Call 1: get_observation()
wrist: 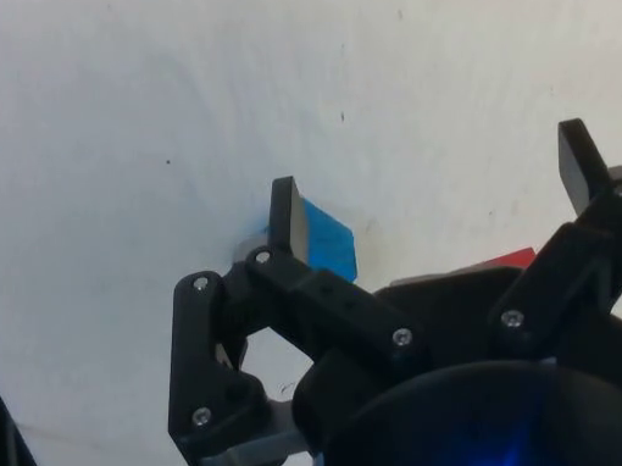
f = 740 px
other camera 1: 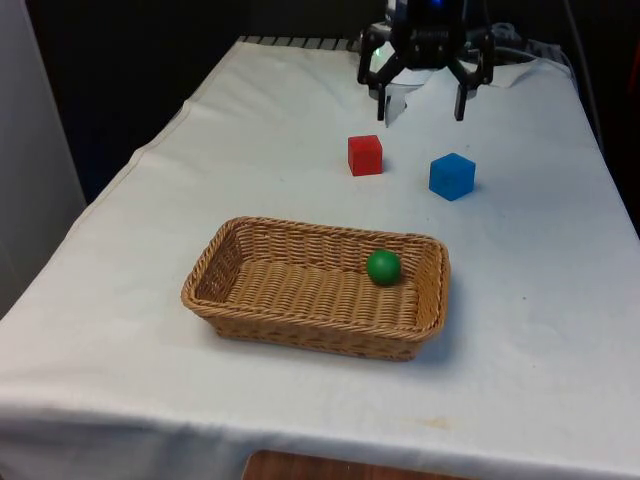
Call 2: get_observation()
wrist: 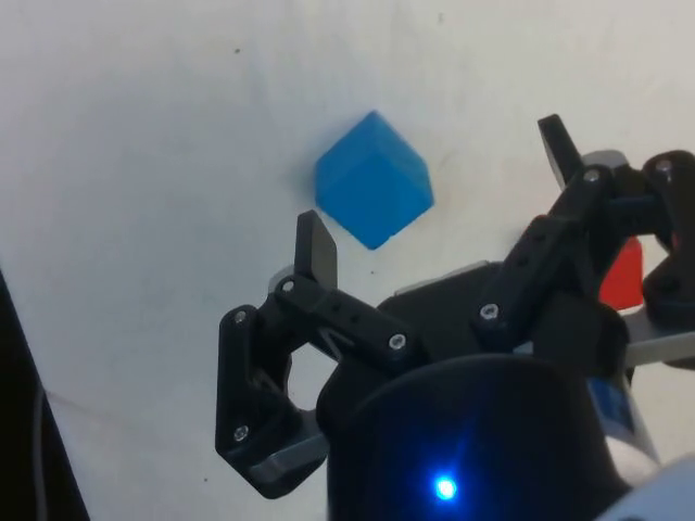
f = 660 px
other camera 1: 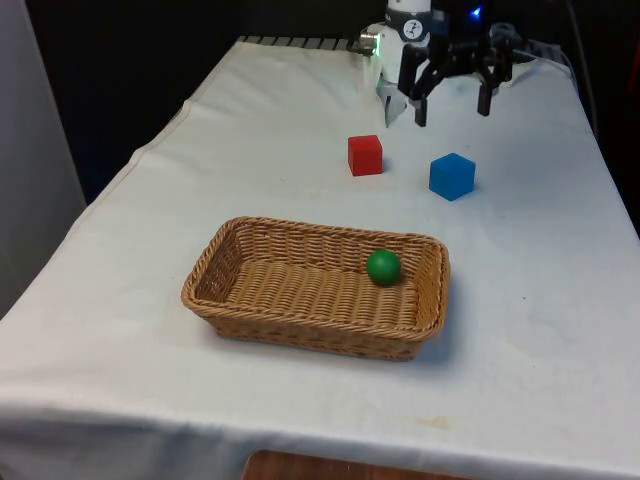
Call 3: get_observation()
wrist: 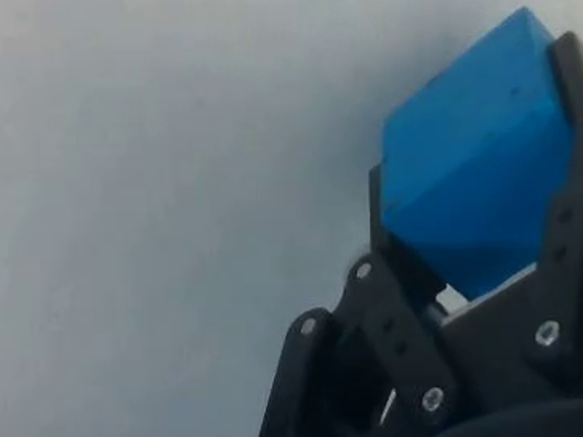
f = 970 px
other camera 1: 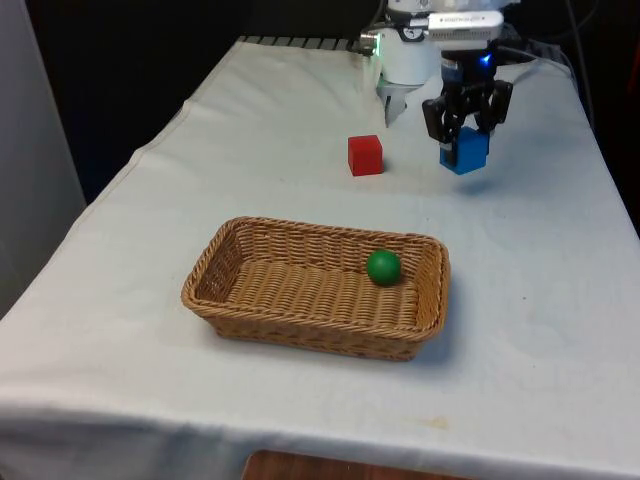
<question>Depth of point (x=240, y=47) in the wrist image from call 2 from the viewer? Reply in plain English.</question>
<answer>About 37.1 centimetres.</answer>
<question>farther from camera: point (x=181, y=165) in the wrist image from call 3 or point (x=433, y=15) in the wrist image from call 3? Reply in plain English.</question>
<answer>That's point (x=181, y=165) in the wrist image from call 3.</answer>
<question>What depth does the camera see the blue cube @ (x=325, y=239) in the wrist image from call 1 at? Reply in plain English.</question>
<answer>The blue cube @ (x=325, y=239) in the wrist image from call 1 sits about 47.1 centimetres away.</answer>
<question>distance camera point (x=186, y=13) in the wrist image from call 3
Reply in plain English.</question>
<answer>It's 32.3 centimetres away.</answer>
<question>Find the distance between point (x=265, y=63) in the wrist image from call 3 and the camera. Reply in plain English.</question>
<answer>It's 32.8 centimetres away.</answer>
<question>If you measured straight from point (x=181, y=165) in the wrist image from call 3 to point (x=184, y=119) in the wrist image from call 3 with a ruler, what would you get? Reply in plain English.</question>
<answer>That's roughly 1.9 centimetres.</answer>
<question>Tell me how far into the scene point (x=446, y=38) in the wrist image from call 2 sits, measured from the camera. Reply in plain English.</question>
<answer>36.7 centimetres.</answer>
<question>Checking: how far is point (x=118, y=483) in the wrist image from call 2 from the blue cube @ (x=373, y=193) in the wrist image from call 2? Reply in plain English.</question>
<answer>Somewhere around 41.6 centimetres.</answer>
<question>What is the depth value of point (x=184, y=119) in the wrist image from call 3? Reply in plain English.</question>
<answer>Estimated at 34.6 centimetres.</answer>
